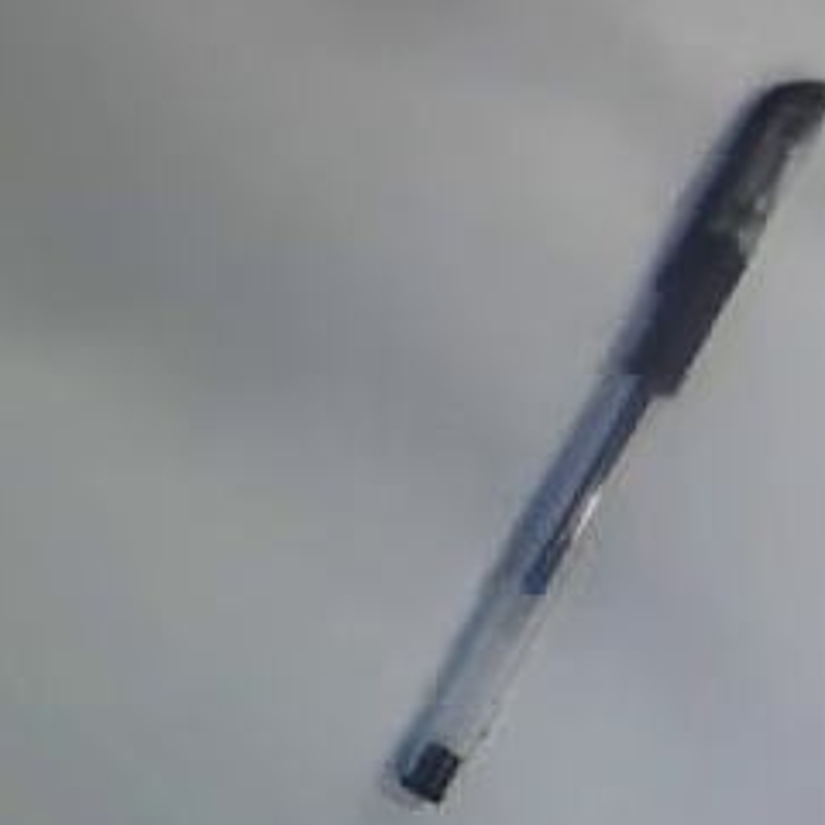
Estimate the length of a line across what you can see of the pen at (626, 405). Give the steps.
Real size: about 15.0 cm
Opposite edges: (416, 795), (800, 84)
Apparent size = sqrt((800 - 416)^2 + (795 - 84)^2) = 808 px
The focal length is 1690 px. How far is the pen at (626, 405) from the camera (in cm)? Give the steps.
Distance from the camera = focal length * real size / apparent size = 1690 * 15.0 / 808 = 31.4 cm
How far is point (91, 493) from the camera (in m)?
0.275
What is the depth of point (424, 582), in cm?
28.8
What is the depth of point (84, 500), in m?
0.274
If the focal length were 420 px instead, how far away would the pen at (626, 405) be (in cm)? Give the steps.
Distance from the camera = focal length * real size / apparent size = 420 * 15.0 / 808 = 7.8 cm
